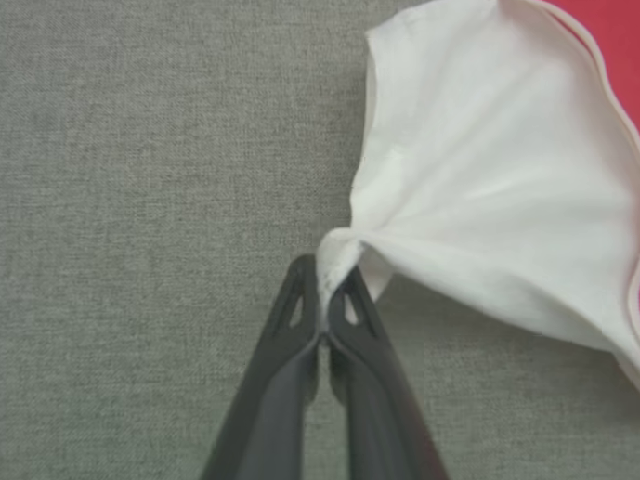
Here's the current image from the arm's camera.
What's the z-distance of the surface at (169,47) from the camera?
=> 6.5 in from the camera.
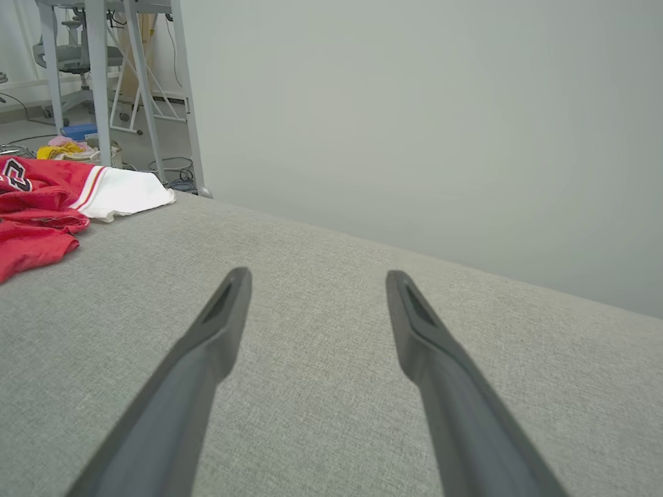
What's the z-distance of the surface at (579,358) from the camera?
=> 11.5 in from the camera.
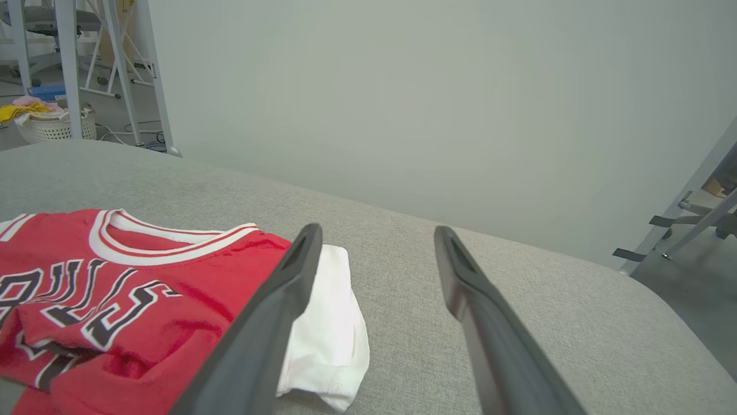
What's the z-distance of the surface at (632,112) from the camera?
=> 18.9 in from the camera.
